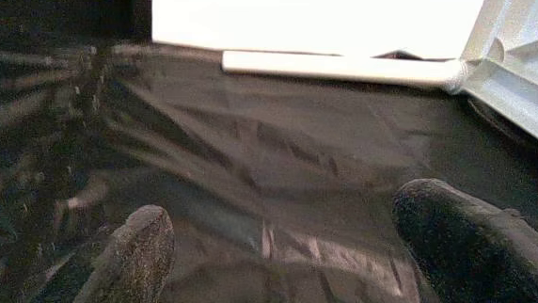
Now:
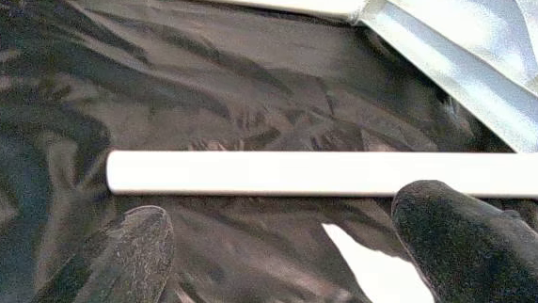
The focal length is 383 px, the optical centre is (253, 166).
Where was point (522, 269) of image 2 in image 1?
on the gripper
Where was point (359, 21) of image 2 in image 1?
[462, 90]
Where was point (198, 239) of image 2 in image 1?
out of view
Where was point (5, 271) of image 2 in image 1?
out of view
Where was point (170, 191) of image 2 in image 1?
out of view
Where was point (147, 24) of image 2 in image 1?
[234, 120]
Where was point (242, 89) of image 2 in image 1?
[373, 220]
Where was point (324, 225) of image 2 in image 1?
out of view
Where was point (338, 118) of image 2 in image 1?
hidden
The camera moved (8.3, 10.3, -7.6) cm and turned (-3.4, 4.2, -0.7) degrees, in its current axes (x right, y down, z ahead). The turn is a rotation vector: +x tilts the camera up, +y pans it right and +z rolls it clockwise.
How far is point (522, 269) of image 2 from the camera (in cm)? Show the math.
Match in image 1: it moves with the camera, so can't triangulate
Depth ~ 6.2 cm
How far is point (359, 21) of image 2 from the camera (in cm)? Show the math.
Match in image 1: (462, 90)
Lens distortion: small
Corrected for the turn = (462, 90) rotated by (3.4, -4.2, 0.7) degrees = (430, 72)
Disparity in x = 430 - 359 = 71 px
Pixels from centre = 430 - 253 = 177 px
Depth = (focal length * move right - pixels from centre * move ahead) / disparity = (383 * 8.3 - 177 * (-7.6)) / 71 = (3178.9 - (-1345.2)) / 71 = 4524.1 / 71 = 63.7 cm
